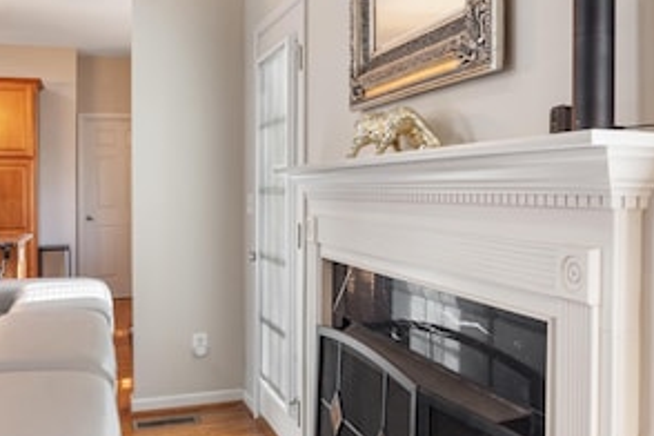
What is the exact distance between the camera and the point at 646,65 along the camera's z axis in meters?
1.26

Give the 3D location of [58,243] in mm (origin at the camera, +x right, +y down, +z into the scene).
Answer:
(-2631, 272, 8401)

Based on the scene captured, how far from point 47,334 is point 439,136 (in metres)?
1.10

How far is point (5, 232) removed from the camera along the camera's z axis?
7.78 m

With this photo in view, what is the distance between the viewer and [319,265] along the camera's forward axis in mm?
2839

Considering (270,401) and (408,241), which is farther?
(270,401)

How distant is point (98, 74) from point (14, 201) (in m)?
1.59

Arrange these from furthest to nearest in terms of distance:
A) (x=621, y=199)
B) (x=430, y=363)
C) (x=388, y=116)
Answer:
(x=388, y=116), (x=430, y=363), (x=621, y=199)

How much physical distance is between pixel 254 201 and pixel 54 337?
245cm

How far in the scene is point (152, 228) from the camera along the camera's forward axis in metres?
4.54

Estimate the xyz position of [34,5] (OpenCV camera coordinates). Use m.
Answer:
(-2.16, -1.58, 6.46)

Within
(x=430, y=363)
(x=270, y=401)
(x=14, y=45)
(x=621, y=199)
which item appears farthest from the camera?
(x=14, y=45)

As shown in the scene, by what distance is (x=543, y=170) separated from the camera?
1.31 metres

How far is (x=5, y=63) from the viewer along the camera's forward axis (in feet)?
26.6

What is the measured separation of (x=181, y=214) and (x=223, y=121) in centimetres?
57

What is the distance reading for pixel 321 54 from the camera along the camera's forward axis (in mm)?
3224

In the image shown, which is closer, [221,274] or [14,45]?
[221,274]

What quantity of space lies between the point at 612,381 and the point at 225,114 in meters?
3.69

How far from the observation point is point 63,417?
1.30m

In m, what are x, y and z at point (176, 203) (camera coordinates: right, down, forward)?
(-0.82, -0.07, 4.61)

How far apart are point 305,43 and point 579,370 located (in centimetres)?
241

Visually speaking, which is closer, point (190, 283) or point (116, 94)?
point (190, 283)

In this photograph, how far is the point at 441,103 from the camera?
2089 mm
